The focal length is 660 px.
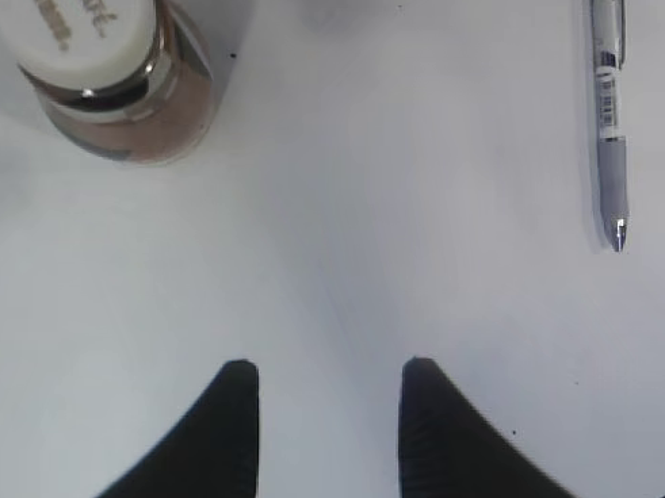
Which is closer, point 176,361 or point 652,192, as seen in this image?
point 176,361

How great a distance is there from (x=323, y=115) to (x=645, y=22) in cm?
16.6

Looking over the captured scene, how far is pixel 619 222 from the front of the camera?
32.7 centimetres

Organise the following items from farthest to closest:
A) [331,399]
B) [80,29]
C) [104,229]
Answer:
[331,399] > [104,229] > [80,29]

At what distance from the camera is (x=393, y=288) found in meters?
0.320

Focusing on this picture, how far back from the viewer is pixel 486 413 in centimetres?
33.5

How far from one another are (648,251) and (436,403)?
28.1cm

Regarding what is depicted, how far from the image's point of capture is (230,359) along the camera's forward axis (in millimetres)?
309

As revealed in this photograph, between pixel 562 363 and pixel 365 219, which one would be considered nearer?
pixel 365 219

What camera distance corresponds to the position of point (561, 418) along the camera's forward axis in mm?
342

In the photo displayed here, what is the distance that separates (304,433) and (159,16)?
0.722 ft

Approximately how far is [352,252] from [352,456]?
0.099 m

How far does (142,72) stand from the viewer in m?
0.153

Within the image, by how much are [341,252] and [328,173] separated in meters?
0.037

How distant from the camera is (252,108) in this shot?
29.9cm

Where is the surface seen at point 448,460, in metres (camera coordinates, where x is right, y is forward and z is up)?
(0.015, 0.086, -0.027)

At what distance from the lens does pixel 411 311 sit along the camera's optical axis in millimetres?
322

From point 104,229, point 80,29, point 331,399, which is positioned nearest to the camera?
point 80,29

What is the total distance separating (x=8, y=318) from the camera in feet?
0.952

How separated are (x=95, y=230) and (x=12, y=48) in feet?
0.553

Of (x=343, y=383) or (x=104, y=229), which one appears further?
(x=343, y=383)

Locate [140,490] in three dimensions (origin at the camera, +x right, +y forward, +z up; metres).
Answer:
(-0.022, 0.078, -0.028)

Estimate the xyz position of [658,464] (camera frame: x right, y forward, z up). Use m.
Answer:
(0.169, 0.355, -0.112)
